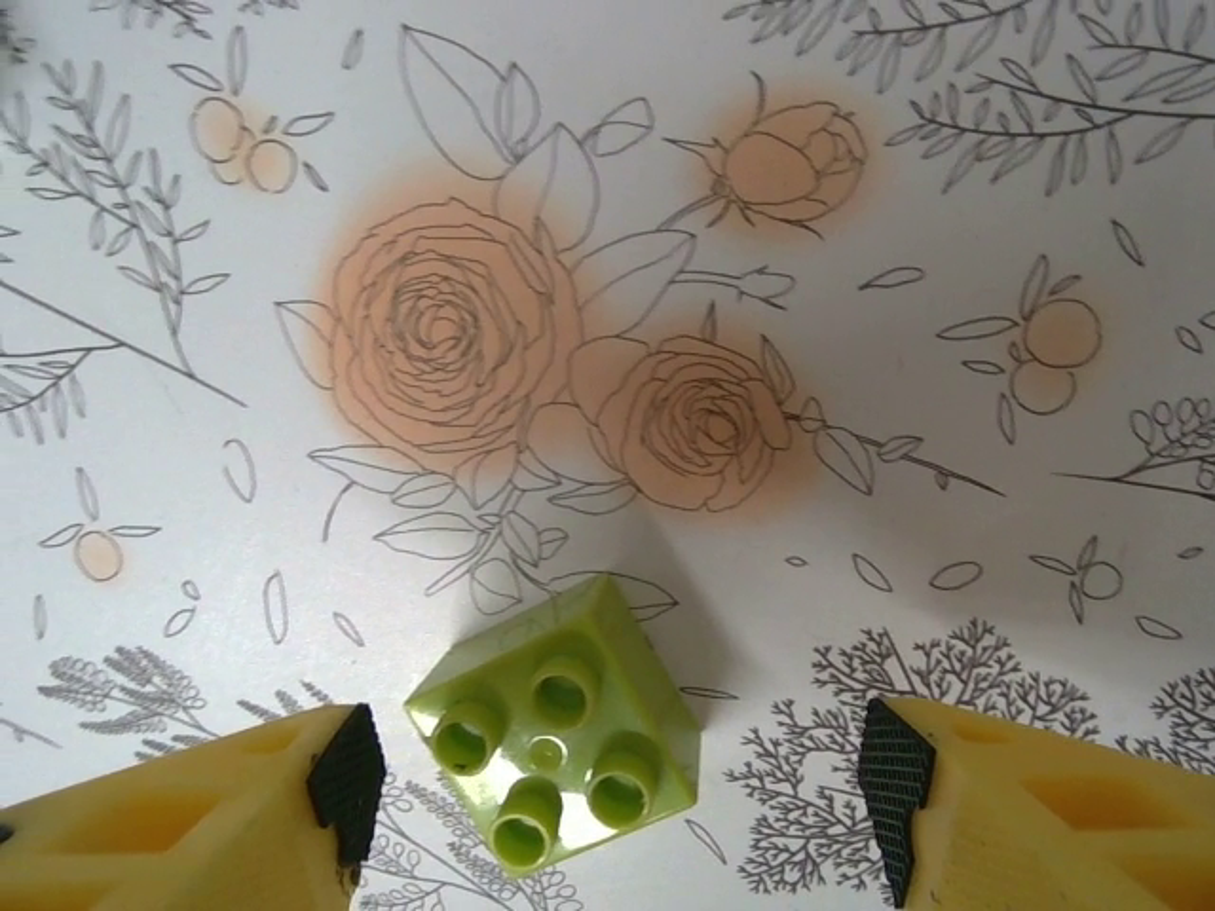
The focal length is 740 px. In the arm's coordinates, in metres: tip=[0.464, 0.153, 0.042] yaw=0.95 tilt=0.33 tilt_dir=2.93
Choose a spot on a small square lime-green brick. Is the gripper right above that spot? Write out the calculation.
Small square lime-green brick: at (555, 746)
Where the gripper would land: (630, 705)
Gap right in the image ≈ -0.010 m
Gap up in the image ≈ -0.006 m
Image right, in the arm's axes = (cos(yaw), sin(yaw)) = (cos(0.95), sin(0.95)) = (0.582, 0.813)
Image up, in the arm's axes = (-sin(yaw), cos(yaw)) = (-0.813, 0.582)
Move = gap right × image right + gap up × image up = -0.010 × (0.582, 0.813) + (-0.006) × (-0.813, 0.582) = (-0.001, -0.012) m
Target = tip + move = (0.464, 0.153) + (-0.001, -0.012) = (0.463, 0.141) m
Length of the move = √((-0.001)² + (-0.012)²) = 0.012 m
Lined up (within 0.02 m)? 0.012 < 0.02, so yes
